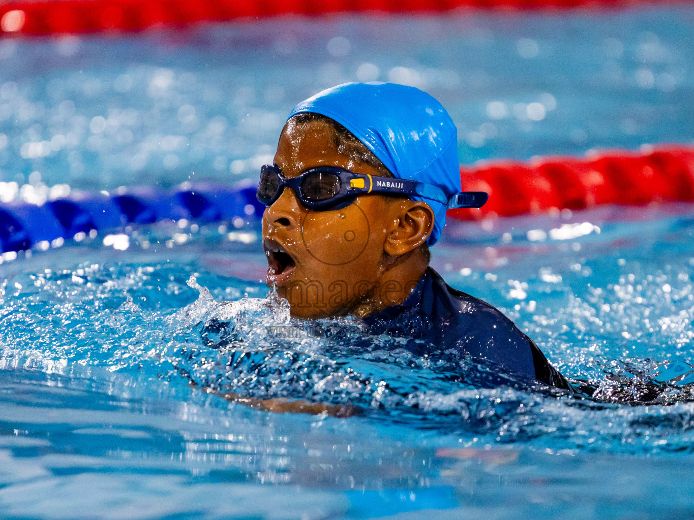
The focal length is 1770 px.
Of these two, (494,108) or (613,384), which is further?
(494,108)

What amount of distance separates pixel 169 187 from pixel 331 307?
5282 mm

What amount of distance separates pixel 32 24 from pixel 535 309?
9.24m

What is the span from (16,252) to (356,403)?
12.6 ft

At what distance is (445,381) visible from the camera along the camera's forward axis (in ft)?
13.2

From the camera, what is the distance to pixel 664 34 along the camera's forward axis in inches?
639

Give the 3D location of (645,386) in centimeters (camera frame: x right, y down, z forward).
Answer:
(80, 34, 471)

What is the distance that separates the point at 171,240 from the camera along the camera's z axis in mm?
7921

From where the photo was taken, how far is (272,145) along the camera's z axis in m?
11.2

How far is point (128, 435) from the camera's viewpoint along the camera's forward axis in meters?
3.68

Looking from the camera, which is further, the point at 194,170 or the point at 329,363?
the point at 194,170

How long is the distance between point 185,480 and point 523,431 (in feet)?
2.72

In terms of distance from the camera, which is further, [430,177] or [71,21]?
[71,21]

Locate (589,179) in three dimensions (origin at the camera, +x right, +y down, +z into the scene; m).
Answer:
(1.30, -0.43, 9.49)

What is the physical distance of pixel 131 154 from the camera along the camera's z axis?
35.0 feet

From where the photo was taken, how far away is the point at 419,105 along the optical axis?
4418 millimetres

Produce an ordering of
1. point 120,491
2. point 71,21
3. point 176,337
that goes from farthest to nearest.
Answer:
point 71,21, point 176,337, point 120,491

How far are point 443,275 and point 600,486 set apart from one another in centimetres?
408

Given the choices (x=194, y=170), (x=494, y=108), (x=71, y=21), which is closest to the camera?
(x=194, y=170)

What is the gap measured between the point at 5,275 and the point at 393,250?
9.24ft

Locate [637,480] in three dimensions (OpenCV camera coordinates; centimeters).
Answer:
(54, 41, 328)

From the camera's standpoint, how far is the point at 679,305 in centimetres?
664

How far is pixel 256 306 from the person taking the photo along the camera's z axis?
15.2 feet
